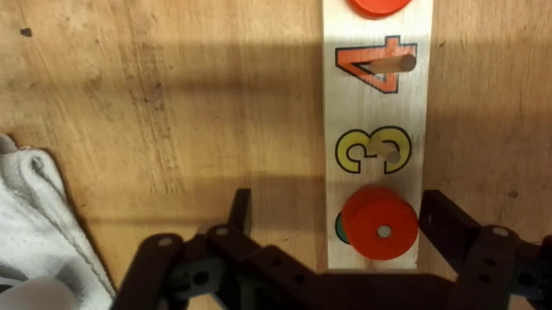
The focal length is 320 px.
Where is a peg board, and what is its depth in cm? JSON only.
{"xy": [374, 103], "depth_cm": 17.5}
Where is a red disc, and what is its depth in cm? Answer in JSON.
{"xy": [376, 210], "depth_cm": 16.5}
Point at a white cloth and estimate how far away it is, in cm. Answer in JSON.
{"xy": [45, 244], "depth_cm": 19.3}
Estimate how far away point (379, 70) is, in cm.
15.6
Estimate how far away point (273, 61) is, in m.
0.17
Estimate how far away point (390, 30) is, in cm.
16.3
